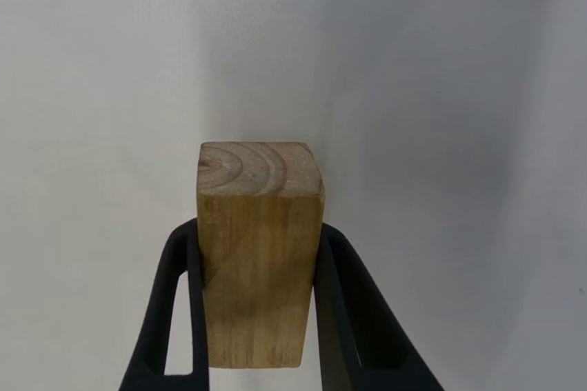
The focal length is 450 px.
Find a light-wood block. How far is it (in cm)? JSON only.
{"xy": [259, 255], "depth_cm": 11.1}
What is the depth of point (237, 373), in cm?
21.1
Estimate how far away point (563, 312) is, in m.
0.164
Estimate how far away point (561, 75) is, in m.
0.127
